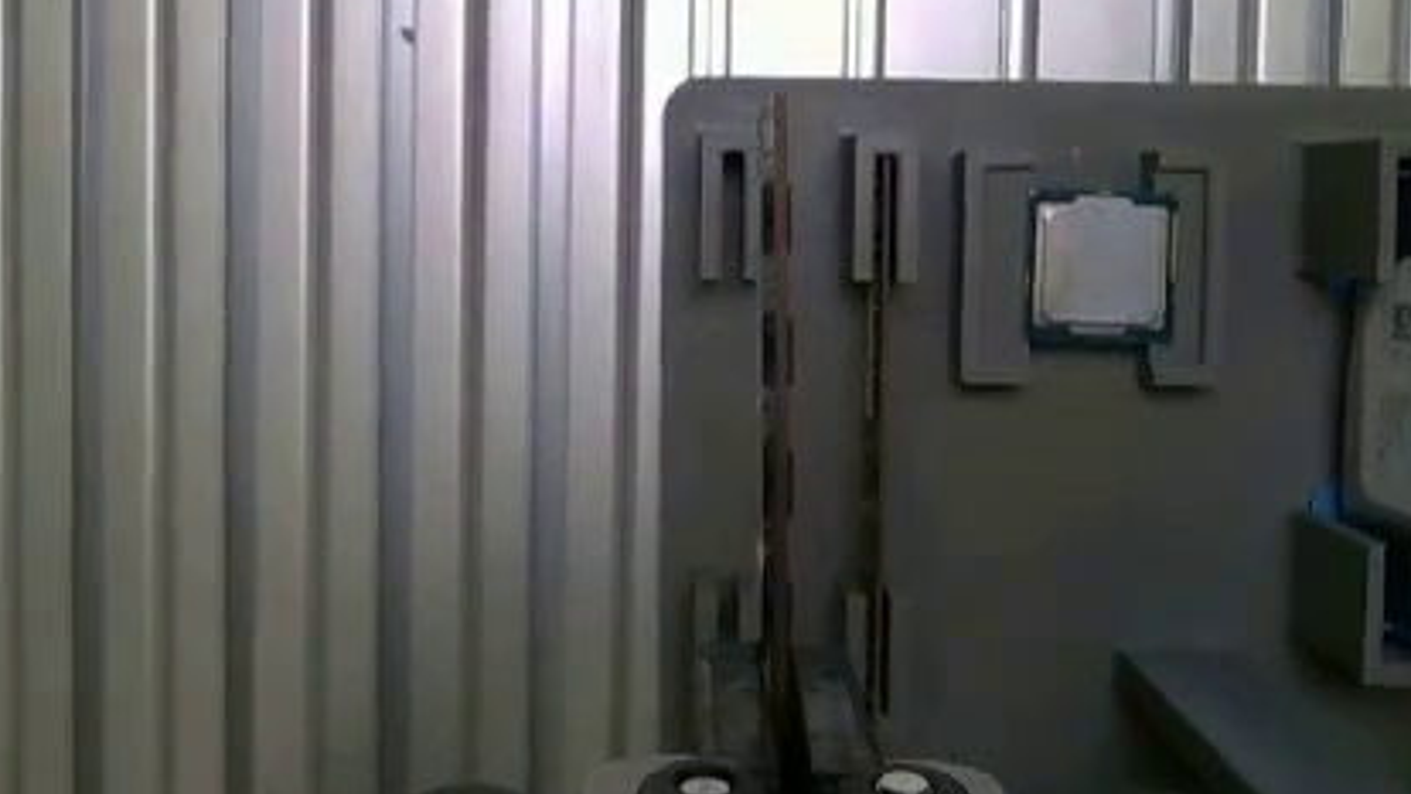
Tell me the width of the square silver processor in the real world. Answer in a sentence.
My estimate is 1.3 inches.
